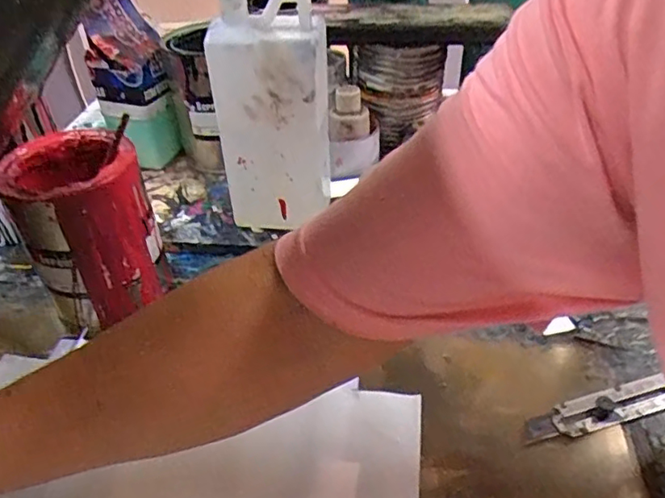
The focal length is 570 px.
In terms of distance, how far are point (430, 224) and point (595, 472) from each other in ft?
0.790

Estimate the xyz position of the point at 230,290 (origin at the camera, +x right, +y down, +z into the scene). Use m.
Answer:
(-0.055, 0.022, 0.306)

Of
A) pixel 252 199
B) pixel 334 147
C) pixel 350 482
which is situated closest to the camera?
pixel 350 482

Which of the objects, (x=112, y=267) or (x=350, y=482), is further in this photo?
(x=112, y=267)

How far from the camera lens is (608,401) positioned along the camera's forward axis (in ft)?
1.382

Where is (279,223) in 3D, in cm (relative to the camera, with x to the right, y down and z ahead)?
(-5.4, -2.6, 58.5)

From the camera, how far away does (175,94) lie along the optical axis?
669 mm

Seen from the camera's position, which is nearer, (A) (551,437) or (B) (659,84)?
(B) (659,84)

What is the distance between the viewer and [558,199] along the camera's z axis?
0.255m

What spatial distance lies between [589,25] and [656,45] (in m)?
0.026

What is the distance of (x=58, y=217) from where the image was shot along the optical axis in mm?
425

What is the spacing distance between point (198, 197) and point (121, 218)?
0.198 metres

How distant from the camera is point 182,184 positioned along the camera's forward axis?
0.665 m

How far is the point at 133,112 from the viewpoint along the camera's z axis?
64.5cm

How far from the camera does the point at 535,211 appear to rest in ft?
0.853

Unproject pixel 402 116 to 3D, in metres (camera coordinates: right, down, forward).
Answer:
(0.080, -0.153, 0.669)

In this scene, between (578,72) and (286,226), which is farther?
(286,226)

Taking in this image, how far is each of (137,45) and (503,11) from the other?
412 millimetres

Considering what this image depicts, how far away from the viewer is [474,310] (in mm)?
299

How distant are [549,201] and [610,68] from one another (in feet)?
0.196

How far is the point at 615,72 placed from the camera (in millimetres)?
217

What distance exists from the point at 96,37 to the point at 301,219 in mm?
288

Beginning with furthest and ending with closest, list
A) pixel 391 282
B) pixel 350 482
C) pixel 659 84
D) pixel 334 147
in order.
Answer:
1. pixel 334 147
2. pixel 350 482
3. pixel 391 282
4. pixel 659 84
